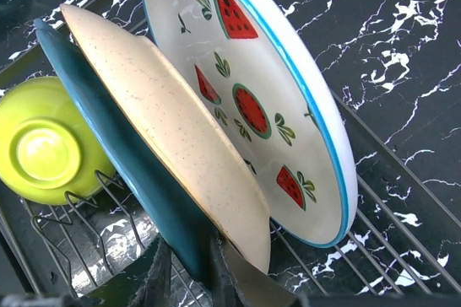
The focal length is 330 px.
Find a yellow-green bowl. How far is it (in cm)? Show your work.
Location: (43, 148)
Edge pixels: (7, 94), (68, 190)
Size in pixels = sqrt((68 - 7)^2 + (190 - 94)^2) = 114 px
Actual size ≈ 8.6 cm
Distance = focal length * actual size / size in pixels = 330 * 8.6 / 114 = 24.9 cm
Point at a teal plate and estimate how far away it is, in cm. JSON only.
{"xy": [186, 228], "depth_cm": 12.9}
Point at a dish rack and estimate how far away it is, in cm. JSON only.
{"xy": [387, 255], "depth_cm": 27.8}
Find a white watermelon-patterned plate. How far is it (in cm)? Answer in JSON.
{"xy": [250, 81], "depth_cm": 17.5}
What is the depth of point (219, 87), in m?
0.217
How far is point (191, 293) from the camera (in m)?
0.295
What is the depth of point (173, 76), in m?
0.139
